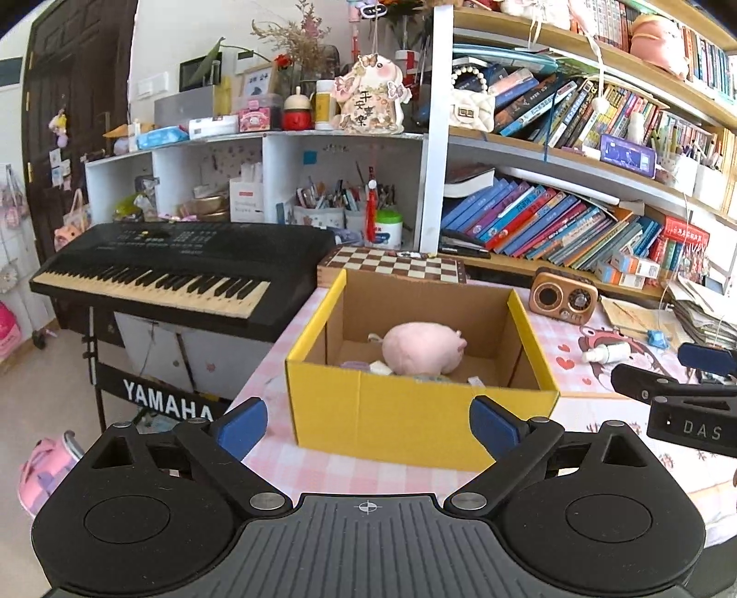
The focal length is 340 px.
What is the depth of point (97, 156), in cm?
98.5
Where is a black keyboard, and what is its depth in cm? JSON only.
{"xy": [175, 271], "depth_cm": 67.1}
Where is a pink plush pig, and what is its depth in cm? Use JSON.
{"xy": [423, 347], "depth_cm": 39.9}
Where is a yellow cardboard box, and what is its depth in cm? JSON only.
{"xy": [423, 414], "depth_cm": 28.7}
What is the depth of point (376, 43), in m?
0.70
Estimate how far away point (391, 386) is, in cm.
27.7
